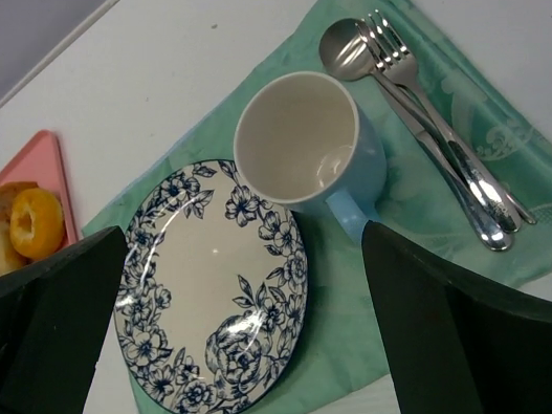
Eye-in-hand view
<question>How far forward until the jaws are level with the green cloth at (337, 357)? No need to be exact.</question>
<answer>about 1 centimeter</answer>
<question>How much farther forward along the tool axis is the light blue cup at (308, 148) than the fingertips? No need to be exact.</question>
<answer>about 13 centimeters</answer>
<question>left/right distance from the fingertips to the green cloth at (337, 357)
No need to be exact.</question>
<answer>6 centimeters to the right</answer>
<question>gripper pushed 4 centimeters where it points... still short of the blue-flowered plate at (212, 300)? Write 1 for yes and 0 for no.</question>
<answer>1</answer>
<question>how much do we shift the wrist sideways to center the fingers on the light blue cup at (308, 148)
No need to be exact.</question>
<answer>4 centimeters to the right</answer>
